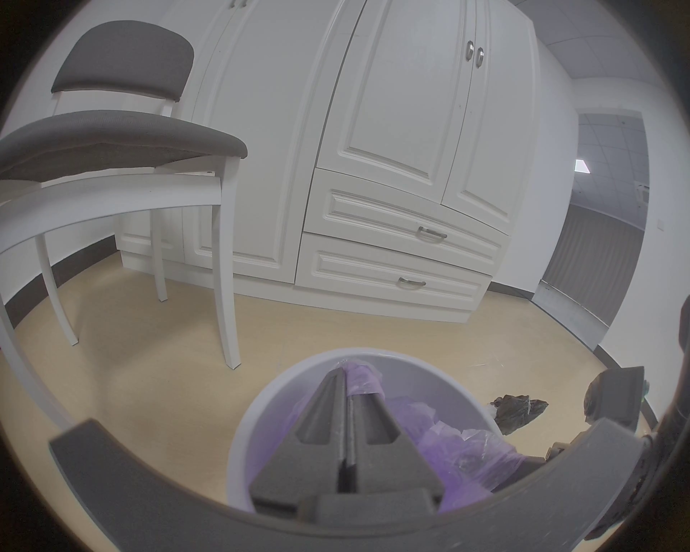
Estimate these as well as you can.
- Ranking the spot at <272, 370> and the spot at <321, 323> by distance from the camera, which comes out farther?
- The spot at <321, 323>
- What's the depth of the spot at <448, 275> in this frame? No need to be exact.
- ~65 centimetres
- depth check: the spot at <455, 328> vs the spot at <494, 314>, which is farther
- The spot at <494, 314>
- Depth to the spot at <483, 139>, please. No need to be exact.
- ~44 centimetres
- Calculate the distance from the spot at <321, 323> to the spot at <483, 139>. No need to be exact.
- ~83 centimetres
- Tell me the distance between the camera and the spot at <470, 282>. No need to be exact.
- ~68 centimetres
